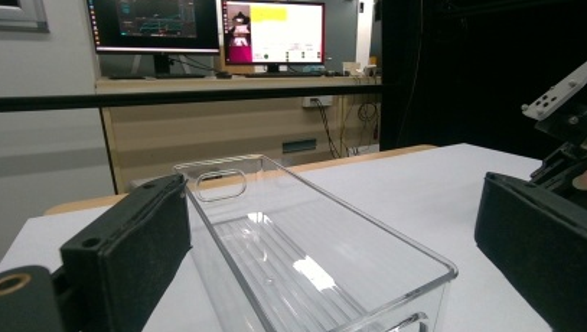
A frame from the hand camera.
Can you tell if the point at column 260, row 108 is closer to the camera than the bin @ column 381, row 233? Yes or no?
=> No.
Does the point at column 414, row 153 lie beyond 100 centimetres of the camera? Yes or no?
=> No.
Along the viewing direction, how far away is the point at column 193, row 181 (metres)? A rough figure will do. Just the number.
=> 0.31
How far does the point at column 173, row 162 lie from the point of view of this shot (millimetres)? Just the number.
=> 1467
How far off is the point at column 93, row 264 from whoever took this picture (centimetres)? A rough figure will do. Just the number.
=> 6
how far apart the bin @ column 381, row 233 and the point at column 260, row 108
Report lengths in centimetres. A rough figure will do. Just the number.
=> 144
